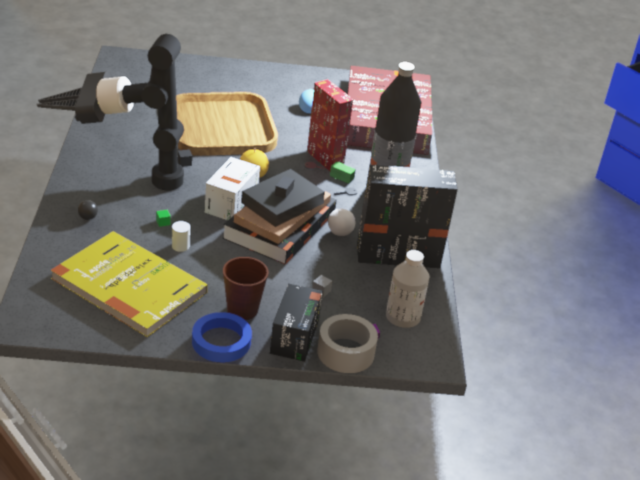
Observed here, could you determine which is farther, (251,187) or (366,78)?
(366,78)

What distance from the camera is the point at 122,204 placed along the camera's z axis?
2234 mm

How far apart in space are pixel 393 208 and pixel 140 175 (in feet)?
1.936

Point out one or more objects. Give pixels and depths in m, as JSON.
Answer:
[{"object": "book", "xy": [129, 283], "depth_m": 2.003}, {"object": "bottle", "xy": [397, 121], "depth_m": 2.213}]

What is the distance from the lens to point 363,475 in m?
2.535

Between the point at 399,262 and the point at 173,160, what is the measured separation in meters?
0.525

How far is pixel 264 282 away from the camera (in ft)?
6.377

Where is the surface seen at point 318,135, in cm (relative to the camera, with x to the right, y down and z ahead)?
(-0.3, -23.4, 240.8)

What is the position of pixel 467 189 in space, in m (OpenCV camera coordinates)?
(0.488, -0.167, 3.554)

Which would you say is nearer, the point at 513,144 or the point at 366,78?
the point at 366,78

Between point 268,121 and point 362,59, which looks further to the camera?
point 362,59

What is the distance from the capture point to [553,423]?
8.973ft

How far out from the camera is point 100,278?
2006 millimetres

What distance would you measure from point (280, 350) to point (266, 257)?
0.934 ft

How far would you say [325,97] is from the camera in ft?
7.680

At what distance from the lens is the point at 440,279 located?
2143 mm

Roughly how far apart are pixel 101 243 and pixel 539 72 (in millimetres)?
2635

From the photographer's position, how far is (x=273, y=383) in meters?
2.746
